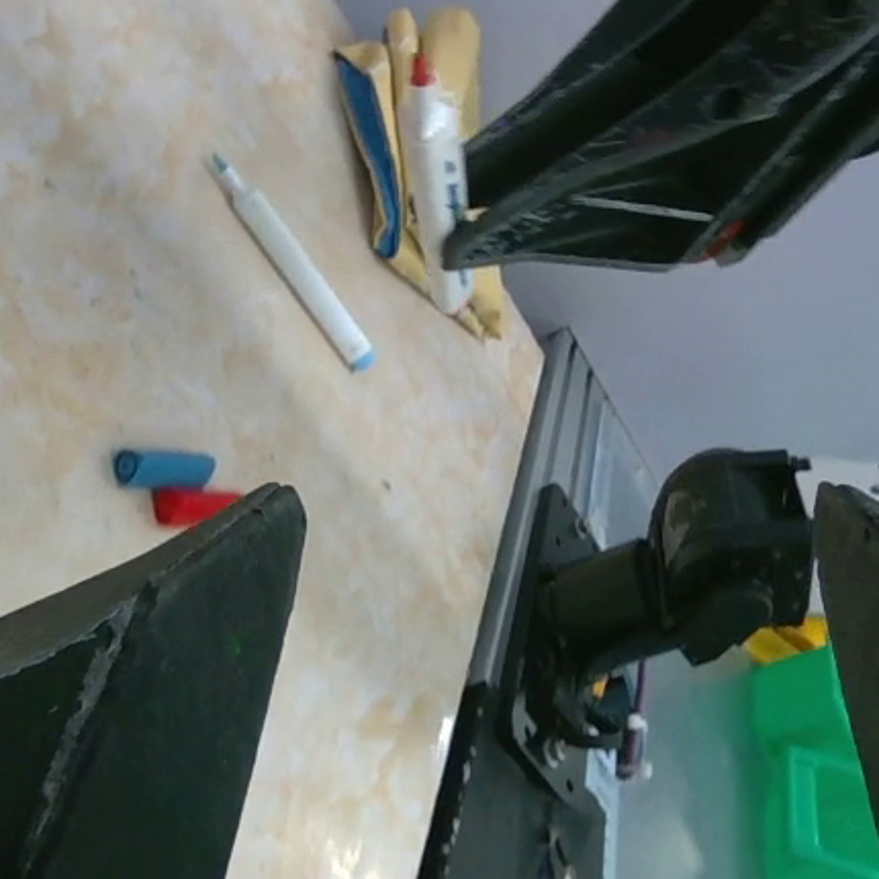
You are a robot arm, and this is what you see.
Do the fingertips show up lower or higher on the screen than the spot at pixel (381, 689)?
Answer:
higher
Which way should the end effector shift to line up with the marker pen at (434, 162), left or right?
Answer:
left
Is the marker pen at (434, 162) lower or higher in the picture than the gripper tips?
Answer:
higher
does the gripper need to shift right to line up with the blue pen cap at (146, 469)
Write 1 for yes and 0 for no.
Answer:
0
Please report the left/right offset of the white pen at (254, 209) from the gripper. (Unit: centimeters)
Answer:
left 12.8
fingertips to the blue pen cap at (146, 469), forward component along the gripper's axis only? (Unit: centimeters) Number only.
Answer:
7.3
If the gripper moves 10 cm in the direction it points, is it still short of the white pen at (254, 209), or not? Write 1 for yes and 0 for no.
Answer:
1
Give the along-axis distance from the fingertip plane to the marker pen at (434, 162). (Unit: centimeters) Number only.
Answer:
10.6
